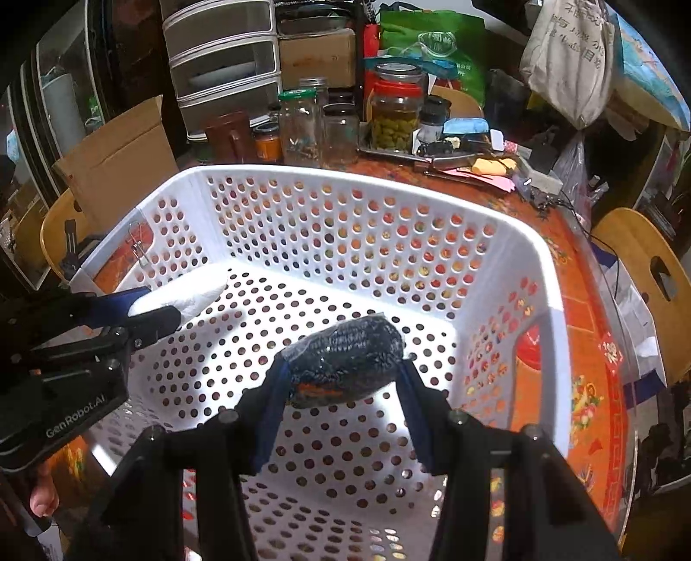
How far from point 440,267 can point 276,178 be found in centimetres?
14.4

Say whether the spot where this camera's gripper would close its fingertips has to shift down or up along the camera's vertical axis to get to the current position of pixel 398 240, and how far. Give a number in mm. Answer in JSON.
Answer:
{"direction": "up", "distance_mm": 78}

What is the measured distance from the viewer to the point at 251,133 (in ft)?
1.258

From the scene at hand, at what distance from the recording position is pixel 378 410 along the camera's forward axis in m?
0.184

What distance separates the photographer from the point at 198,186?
0.676 feet

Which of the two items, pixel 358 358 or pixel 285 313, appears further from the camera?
pixel 285 313

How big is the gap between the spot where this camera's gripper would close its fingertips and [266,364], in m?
0.102

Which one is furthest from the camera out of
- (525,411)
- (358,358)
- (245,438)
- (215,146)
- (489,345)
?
(215,146)

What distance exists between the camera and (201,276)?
6.25 inches

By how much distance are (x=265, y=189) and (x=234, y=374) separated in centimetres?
15.5

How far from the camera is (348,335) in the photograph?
110mm

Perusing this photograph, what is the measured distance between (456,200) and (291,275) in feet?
0.557

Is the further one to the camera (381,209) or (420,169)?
(420,169)

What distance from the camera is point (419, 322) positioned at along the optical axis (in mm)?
229

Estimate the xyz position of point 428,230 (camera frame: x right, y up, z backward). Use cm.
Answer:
(5.9, 4.5, -17.2)

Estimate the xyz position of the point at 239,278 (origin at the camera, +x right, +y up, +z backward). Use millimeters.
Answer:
(-108, 18, -263)

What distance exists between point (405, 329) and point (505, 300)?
0.096 meters

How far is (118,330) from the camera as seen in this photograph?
0.319 feet

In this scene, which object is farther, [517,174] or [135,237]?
[517,174]

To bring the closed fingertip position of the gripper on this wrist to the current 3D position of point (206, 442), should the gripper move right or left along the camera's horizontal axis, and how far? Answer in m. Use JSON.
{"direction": "left", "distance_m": 0.039}

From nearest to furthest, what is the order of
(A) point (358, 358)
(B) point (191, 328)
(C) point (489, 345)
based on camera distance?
(A) point (358, 358), (C) point (489, 345), (B) point (191, 328)

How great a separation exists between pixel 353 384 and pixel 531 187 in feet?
1.649

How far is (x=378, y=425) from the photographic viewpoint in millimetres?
176

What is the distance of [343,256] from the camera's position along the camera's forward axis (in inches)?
8.64

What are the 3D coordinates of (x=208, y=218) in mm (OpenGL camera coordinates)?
(-134, 78, -234)

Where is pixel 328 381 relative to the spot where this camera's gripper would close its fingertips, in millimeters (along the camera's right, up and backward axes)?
(-7, 1, 23)

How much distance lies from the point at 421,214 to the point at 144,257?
22.9 cm
